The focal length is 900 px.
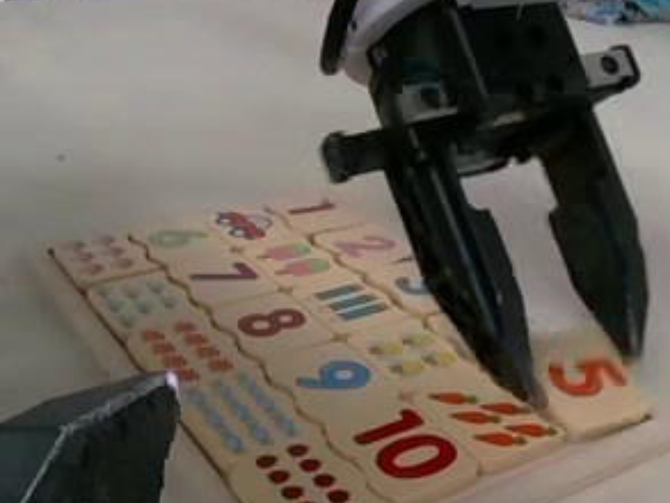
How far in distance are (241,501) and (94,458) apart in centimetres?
13.5

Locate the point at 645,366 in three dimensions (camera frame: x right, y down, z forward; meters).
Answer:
(0.095, 0.035, 0.264)

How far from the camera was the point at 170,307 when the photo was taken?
0.29 metres

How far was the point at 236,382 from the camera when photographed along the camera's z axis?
25.0 cm

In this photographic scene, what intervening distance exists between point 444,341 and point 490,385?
0.03 metres

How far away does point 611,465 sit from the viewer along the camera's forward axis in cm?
22.3

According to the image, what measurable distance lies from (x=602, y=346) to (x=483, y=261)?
0.173 feet

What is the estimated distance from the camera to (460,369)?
0.844 ft

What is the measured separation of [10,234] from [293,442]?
179 mm

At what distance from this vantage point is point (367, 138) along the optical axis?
0.823 feet

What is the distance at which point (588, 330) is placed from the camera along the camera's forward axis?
0.27m

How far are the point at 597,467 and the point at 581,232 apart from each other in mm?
74

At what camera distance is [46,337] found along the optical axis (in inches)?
11.04

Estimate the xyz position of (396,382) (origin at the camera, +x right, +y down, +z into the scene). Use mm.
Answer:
(18, 38, 250)

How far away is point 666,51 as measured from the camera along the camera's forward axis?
0.68 meters

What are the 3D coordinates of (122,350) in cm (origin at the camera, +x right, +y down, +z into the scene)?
(-6.3, 3.0, 27.0)

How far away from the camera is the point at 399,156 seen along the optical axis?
248mm

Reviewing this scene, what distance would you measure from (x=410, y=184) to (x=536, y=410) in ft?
0.23
